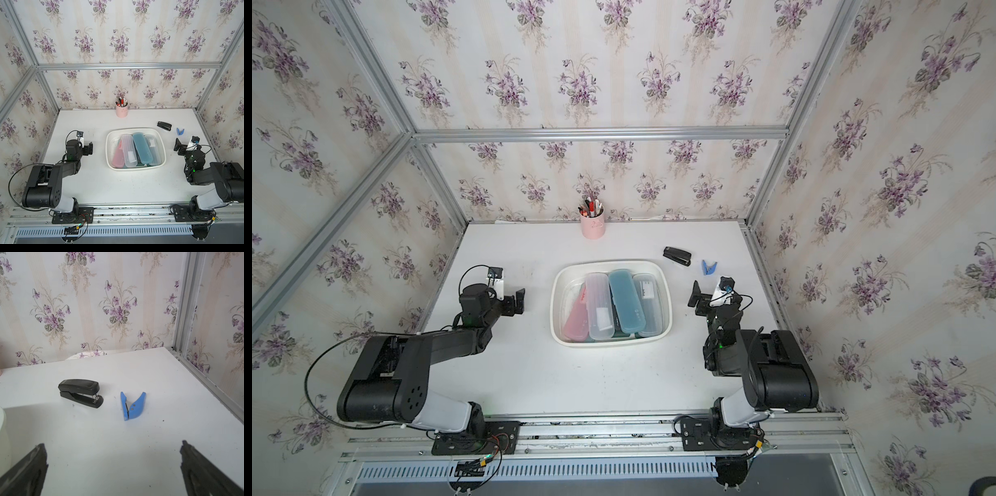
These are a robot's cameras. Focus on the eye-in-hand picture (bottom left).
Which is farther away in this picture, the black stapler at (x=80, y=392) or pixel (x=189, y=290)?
That would be pixel (x=189, y=290).
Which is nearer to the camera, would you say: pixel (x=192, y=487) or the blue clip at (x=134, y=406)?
pixel (x=192, y=487)
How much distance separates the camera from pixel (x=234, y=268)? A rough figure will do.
31 centimetres, roughly.
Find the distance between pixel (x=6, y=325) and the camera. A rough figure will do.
About 42 centimetres from the camera.
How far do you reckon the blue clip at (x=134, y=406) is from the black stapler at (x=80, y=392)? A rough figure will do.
It comes to 11 centimetres.
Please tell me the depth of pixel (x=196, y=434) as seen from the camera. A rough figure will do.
Estimated at 23 centimetres.
